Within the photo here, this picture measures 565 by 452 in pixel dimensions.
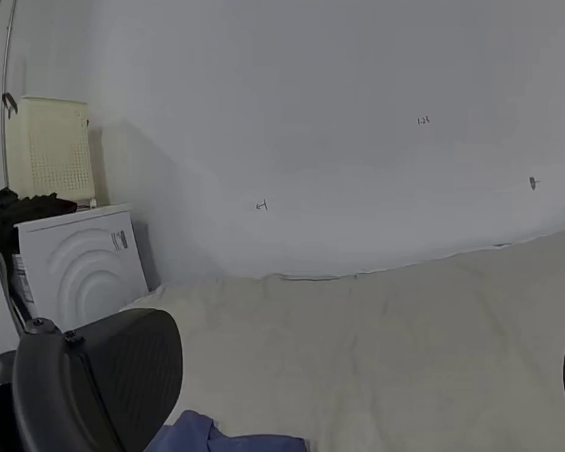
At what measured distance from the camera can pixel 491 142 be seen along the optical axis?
943 millimetres

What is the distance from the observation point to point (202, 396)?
571 millimetres

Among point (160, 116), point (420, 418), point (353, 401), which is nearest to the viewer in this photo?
point (420, 418)

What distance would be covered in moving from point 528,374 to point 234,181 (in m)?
1.16

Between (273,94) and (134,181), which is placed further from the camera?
(134,181)

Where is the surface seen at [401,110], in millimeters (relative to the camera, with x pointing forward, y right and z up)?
(1038, 388, 379)

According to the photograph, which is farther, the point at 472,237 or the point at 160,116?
the point at 160,116

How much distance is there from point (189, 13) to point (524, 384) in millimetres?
1644

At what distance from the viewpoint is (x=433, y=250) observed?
3.577ft

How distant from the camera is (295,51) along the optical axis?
1.14 metres

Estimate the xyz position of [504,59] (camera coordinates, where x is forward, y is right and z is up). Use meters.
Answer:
(0.861, 0.721, 0.535)

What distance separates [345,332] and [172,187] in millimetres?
1039

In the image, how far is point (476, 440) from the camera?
321 mm

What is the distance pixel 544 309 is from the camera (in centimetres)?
50.8

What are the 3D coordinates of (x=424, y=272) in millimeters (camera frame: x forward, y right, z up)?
(937, 399, -148)

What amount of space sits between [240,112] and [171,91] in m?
0.38

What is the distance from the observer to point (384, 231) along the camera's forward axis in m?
1.14

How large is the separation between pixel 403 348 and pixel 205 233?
40.31 inches

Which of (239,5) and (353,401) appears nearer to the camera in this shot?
(353,401)

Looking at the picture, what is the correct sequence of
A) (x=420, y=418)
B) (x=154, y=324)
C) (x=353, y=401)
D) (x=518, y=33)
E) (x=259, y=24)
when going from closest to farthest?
(x=154, y=324) < (x=420, y=418) < (x=353, y=401) < (x=518, y=33) < (x=259, y=24)

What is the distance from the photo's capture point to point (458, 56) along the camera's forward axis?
36.25 inches

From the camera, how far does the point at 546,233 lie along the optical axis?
92.7 centimetres

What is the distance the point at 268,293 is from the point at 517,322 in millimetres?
713
